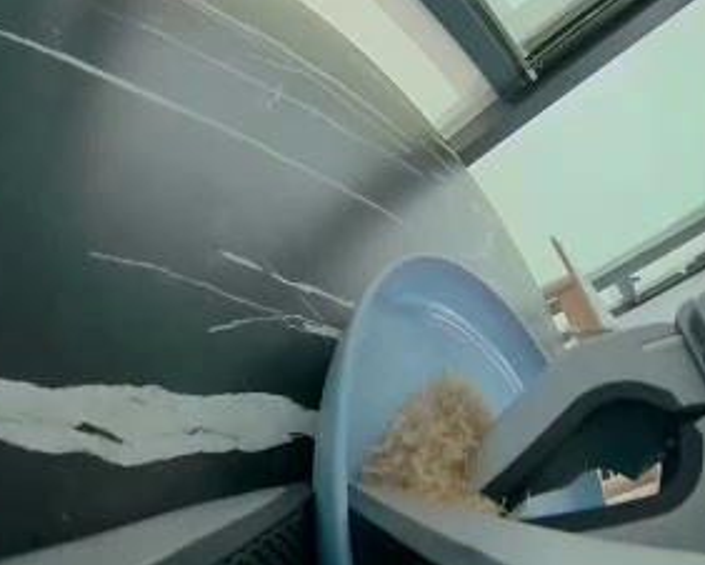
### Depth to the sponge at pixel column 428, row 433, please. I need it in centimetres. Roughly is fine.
12

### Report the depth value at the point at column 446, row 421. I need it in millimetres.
128

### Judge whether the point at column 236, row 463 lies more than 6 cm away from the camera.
Yes.

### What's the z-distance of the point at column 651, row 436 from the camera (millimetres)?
118

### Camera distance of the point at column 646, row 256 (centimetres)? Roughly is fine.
201

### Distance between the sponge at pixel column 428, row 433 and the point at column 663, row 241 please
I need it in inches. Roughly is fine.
102

